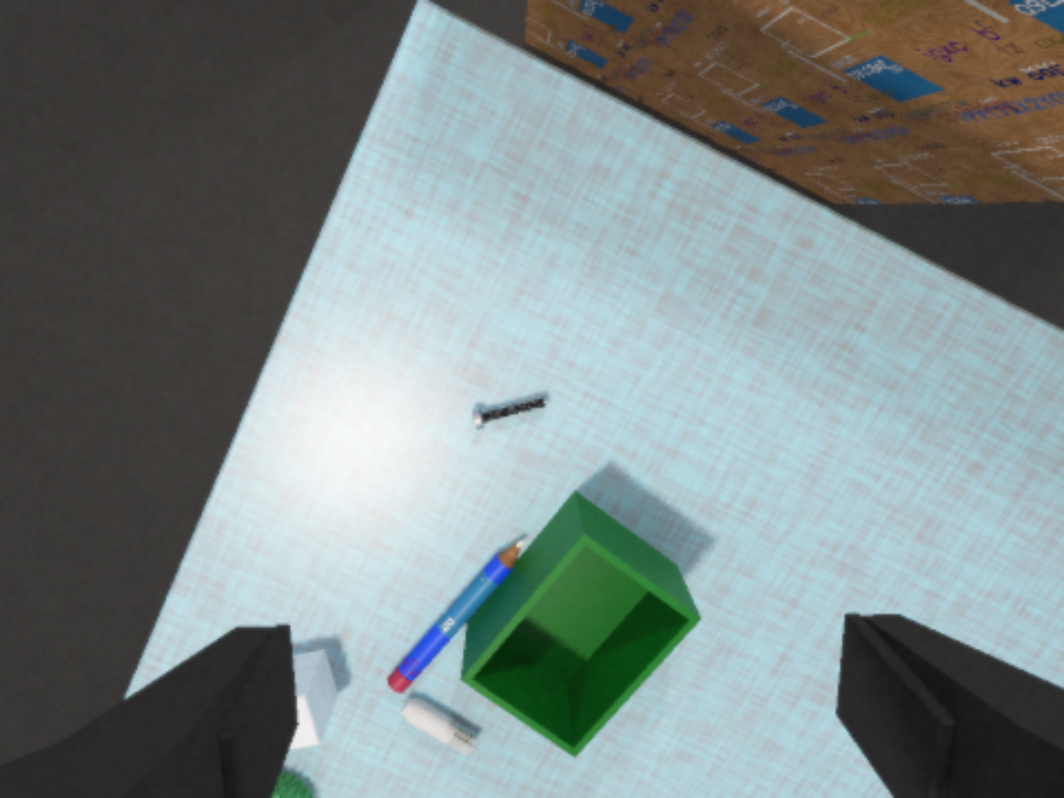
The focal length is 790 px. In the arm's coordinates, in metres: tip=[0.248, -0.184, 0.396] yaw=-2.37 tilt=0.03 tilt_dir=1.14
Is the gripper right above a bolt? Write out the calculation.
Bolt: pixel (508, 411)
Where the gripper would land: (529, 340)
Gap right in the image ≈ -0.012 m
Gap up in the image ≈ -0.036 m
Image right, in the arm's axes = (cos(yaw), sin(yaw)) = (cos(-2.37), sin(-2.37)) = (-0.717, -0.697)
Image up, in the arm's axes = (-sin(yaw), cos(yaw)) = (0.697, -0.717)
Move = gap right · image right + gap up · image up = -0.012 · (-0.717, -0.697) + (-0.036) · (0.697, -0.717) = (-0.016, 0.034) m
New position = tip + move = (0.248, -0.184) + (-0.016, 0.034) = (0.232, -0.150) m
Distance to move = √((-0.016)² + 0.034²) = 0.038 m
Lined up (within 0.02 m)? 0.038 ≥ 0.02, so no
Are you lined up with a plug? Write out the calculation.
Plug: pixel (440, 725)
Where the gripper would land: (529, 340)
Gap right in the image ≈ -0.055 m
Gap up in the image ≈ -0.221 m
Image right, in the arm's axes = (cos(yaw), sin(yaw)) = (cos(-2.37), sin(-2.37)) = (-0.717, -0.697)
Image up, in the arm's axes = (-sin(yaw), cos(yaw)) = (0.697, -0.717)
Move = gap right · image right + gap up · image up = -0.055 · (-0.717, -0.697) + (-0.221) · (0.697, -0.717) = (-0.115, 0.197) m
New position = tip + move = (0.248, -0.184) + (-0.115, 0.197) = (0.133, 0.013) m
Distance to move = √((-0.115)² + 0.197²) = 0.228 m
Lined up (within 0.02 m)? 0.228 ≥ 0.02, so no
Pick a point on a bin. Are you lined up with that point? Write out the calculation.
Bin: pixel (577, 626)
Where the gripper would land: (529, 340)
Gap right in the image ≈ 0.025 m
Gap up in the image ≈ -0.164 m
Image right, in the arm's axes = (cos(yaw), sin(yaw)) = (cos(-2.37), sin(-2.37)) = (-0.717, -0.697)
Image up, in the arm's axes = (-sin(yaw), cos(yaw)) = (0.697, -0.717)
Move = gap right · image right + gap up · image up = 0.025 · (-0.717, -0.697) + (-0.164) · (0.697, -0.717) = (-0.132, 0.100) m
New position = tip + move = (0.248, -0.184) + (-0.132, 0.100) = (0.116, -0.084) m
Distance to move = √((-0.132)² + 0.100²) = 0.166 m
Lined up (within 0.02 m)? 0.166 ≥ 0.02, so no
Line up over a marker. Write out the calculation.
Marker: pixel (453, 619)
Where the gripper would land: (529, 340)
Gap right in the image ≈ -0.045 m
Gap up in the image ≈ -0.153 m
Image right, in the arm's axes = (cos(yaw), sin(yaw)) = (cos(-2.37), sin(-2.37)) = (-0.717, -0.697)
Image up, in the arm's axes = (-sin(yaw), cos(yaw)) = (0.697, -0.717)
Move = gap right · image right + gap up · image up = -0.045 · (-0.717, -0.697) + (-0.153) · (0.697, -0.717) = (-0.074, 0.141) m
New position = tip + move = (0.248, -0.184) + (-0.074, 0.141) = (0.174, -0.043) m
Distance to move = √((-0.074)² + 0.141²) = 0.159 m
Lined up already (within 0.02 m)? 0.159 ≥ 0.02, so no
